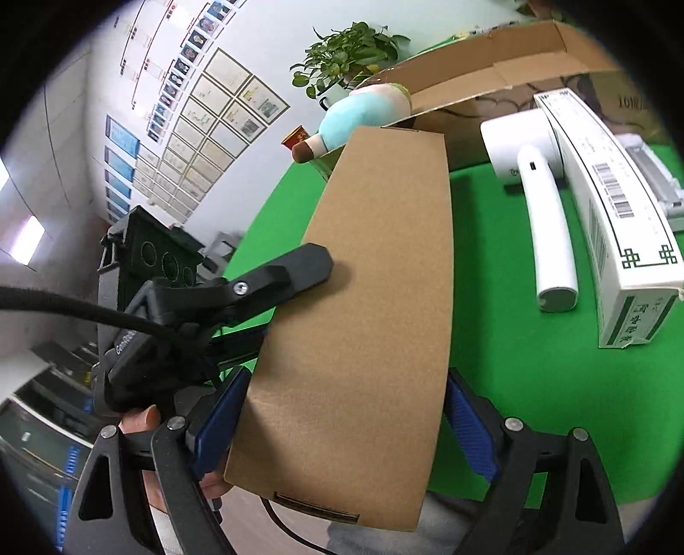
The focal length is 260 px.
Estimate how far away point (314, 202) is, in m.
0.433
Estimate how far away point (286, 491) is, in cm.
7.8
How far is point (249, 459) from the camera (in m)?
0.085
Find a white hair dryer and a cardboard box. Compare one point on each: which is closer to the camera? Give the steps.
White hair dryer: pixel (521, 143), depth ~ 13.0 cm
Cardboard box: pixel (336, 436), depth ~ 8.9 cm
Compare the depths: 8.9 < 13.0
Answer: cardboard box
